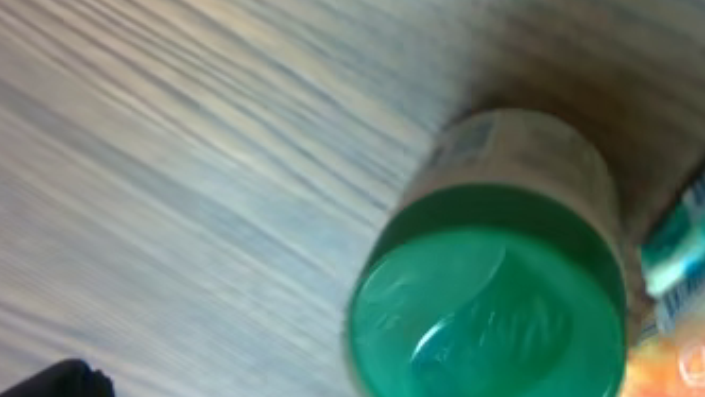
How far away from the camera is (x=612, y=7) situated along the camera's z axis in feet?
0.628

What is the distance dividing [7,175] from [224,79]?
10.7 centimetres

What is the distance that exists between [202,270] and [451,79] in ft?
0.421

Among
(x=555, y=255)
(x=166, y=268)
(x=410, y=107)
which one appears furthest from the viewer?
(x=166, y=268)

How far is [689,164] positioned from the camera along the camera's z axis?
20.4 centimetres

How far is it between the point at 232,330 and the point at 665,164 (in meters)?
0.180

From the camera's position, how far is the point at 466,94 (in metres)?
0.218

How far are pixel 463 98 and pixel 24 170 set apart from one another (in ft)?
0.579

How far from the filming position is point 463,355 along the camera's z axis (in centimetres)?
15.8

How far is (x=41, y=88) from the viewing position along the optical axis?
0.882 ft

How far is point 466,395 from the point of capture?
162 millimetres

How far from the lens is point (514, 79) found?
8.30 inches

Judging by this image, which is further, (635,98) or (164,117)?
(164,117)

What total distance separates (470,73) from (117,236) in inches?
6.18

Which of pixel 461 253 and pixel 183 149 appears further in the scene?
pixel 183 149

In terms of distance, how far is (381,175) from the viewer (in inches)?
9.47

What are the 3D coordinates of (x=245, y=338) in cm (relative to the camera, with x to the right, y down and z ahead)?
(-4.1, 5.6, 29.2)

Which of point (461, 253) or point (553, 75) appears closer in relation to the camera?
point (461, 253)

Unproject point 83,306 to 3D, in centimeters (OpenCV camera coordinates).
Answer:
(-10.9, 4.4, 31.1)

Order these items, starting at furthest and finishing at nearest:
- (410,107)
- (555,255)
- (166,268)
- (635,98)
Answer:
(166,268)
(410,107)
(635,98)
(555,255)

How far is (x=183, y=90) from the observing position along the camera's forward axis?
250 mm

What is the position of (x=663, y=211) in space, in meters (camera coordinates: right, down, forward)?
(0.102, 0.005, 0.213)

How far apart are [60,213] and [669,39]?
0.774 feet
